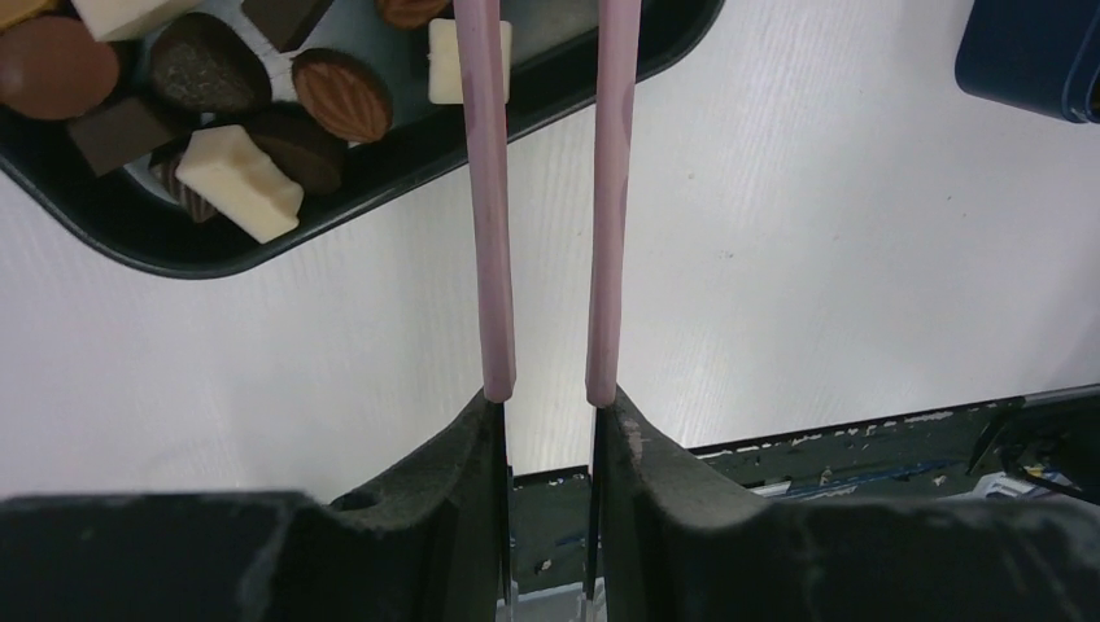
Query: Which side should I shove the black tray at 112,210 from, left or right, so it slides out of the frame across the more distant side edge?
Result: left
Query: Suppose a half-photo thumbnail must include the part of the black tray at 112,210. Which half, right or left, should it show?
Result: left
